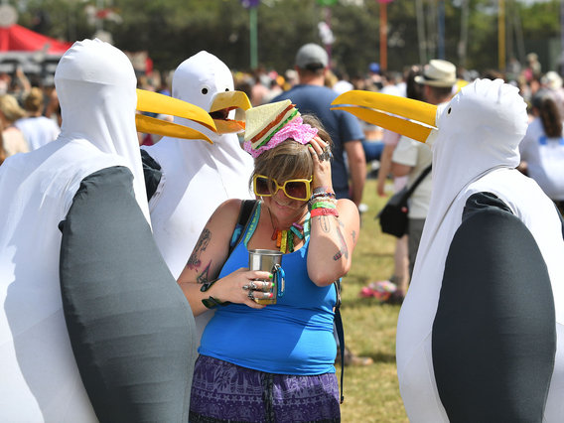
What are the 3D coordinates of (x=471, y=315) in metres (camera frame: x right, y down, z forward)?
(0.58, 0.32, 2.49)

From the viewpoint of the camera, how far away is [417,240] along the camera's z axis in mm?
6065

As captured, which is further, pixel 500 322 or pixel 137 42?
pixel 137 42

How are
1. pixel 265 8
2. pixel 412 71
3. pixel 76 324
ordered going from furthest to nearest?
pixel 265 8, pixel 412 71, pixel 76 324

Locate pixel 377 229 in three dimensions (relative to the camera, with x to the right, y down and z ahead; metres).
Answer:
(1.28, 0.25, 10.94)

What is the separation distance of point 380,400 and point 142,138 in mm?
3280

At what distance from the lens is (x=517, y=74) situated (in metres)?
24.7

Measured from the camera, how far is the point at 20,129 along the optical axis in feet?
24.4

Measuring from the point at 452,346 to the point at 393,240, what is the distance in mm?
7733

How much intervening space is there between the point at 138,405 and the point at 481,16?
241ft

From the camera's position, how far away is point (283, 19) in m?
52.3

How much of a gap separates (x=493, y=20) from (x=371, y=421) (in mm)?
64626

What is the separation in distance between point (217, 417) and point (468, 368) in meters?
0.86

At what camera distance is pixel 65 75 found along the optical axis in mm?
2686

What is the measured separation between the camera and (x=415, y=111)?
9.80 feet

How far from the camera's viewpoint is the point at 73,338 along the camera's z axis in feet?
7.80

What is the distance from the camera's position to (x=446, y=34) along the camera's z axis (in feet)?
202

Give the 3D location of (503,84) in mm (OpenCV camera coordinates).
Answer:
(768, -438, 2826)

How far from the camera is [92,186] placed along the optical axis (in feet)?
8.01

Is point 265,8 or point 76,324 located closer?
point 76,324

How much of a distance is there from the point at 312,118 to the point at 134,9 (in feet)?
183

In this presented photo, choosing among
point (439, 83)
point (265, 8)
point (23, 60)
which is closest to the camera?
point (439, 83)

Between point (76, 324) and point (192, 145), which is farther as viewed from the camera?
point (192, 145)
